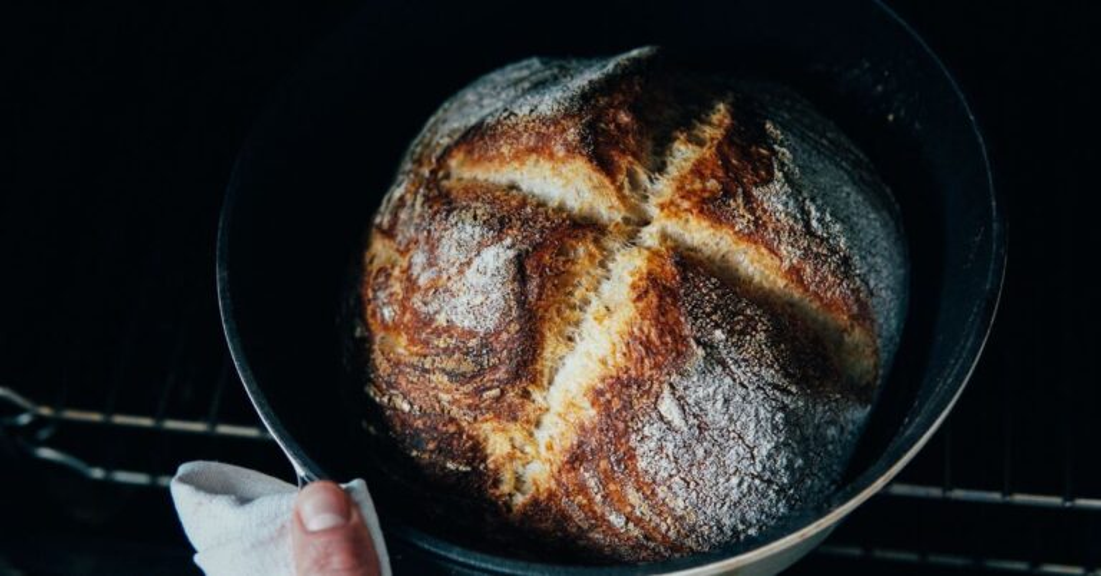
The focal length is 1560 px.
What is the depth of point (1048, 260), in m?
0.746
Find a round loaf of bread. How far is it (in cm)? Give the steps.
Position in the image: (631, 303)
Edge pixels: (360, 285), (898, 324)
Size in pixels = sqrt((898 - 360)**2 + (324 - 285)**2) = 539 px
Real size ~ 20.5 cm
Depth = focal length * real size / size in pixels = 1560 * 20.5 / 539 = 59.3 cm
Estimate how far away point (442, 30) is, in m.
0.693
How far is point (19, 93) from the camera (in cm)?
73.0
